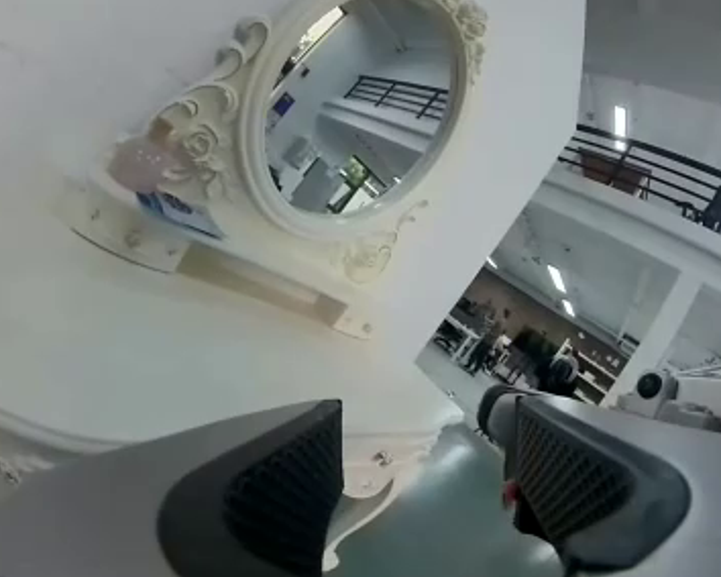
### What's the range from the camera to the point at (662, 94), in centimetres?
246.3 centimetres

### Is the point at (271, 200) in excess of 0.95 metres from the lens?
no

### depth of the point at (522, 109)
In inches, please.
33.1 inches

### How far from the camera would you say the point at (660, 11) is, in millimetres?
1696 millimetres

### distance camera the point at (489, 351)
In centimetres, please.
561.9 centimetres

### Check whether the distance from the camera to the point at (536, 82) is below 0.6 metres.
no

